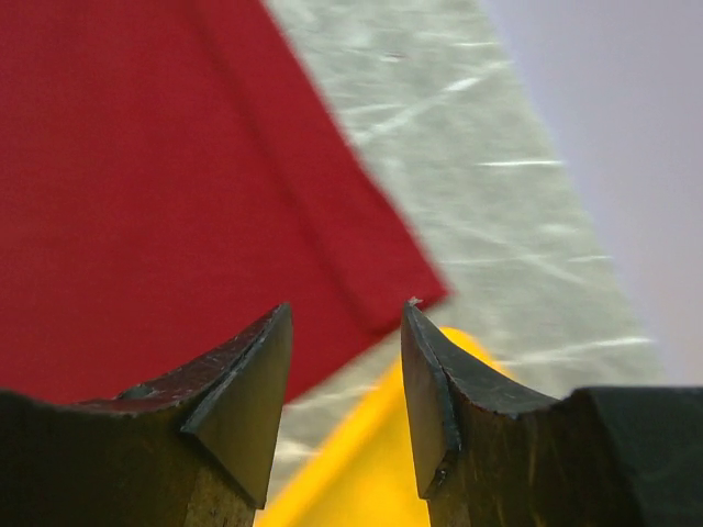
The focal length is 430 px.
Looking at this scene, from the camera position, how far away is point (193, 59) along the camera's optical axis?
0.997ft

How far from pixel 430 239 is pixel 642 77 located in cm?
16.3

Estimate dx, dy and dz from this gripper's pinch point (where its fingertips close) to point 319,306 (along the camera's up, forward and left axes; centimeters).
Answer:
(-1.2, 14.2, 2.2)

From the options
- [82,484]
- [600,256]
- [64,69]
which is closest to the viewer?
[82,484]

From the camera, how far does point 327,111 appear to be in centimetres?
31.5

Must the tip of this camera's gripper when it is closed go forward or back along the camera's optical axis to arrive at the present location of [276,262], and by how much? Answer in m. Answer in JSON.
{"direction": "forward", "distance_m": 0.142}

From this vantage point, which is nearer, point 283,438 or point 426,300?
point 283,438

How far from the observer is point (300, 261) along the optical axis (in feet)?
0.96

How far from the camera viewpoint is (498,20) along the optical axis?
0.35 m

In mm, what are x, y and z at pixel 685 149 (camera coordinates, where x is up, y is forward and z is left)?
(66, 252, -192)

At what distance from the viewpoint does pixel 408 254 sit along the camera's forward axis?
0.30m

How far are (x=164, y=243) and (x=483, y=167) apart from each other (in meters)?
0.23

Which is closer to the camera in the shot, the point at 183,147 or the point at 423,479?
the point at 423,479

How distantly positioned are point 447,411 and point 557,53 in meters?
0.32

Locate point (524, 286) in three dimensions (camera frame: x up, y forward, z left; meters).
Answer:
(-0.018, 0.319, -0.121)

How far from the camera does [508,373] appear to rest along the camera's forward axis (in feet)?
1.00

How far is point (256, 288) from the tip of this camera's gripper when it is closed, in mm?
151

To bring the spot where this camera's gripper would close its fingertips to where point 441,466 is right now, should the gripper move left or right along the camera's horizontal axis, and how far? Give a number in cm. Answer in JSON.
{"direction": "right", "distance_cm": 1.9}

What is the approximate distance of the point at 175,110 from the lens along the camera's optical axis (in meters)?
0.30

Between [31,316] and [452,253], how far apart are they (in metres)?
0.28

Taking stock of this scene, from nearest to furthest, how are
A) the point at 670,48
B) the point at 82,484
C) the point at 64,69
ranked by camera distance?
1. the point at 82,484
2. the point at 670,48
3. the point at 64,69

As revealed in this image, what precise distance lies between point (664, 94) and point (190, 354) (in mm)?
327

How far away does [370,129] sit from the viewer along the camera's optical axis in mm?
320

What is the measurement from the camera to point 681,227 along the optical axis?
0.892 feet

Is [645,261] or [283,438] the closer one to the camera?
[283,438]

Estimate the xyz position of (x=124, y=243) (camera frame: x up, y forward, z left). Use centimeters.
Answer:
(1.2, 27.8, 15.2)

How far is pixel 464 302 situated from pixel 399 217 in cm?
7.6
